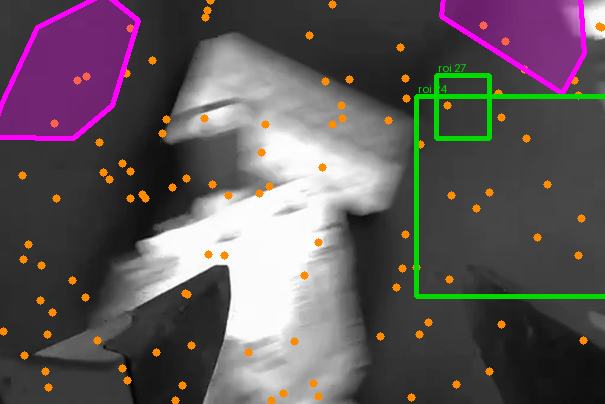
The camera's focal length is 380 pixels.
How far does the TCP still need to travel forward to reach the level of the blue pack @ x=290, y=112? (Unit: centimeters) approx. 23.6cm
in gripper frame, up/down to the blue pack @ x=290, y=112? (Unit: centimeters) 2.8cm up
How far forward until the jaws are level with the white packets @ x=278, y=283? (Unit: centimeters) approx. 10.4cm
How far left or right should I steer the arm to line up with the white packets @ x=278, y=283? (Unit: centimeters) 3.2cm to the left
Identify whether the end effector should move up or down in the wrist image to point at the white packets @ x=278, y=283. down
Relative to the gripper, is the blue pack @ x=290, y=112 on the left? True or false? true
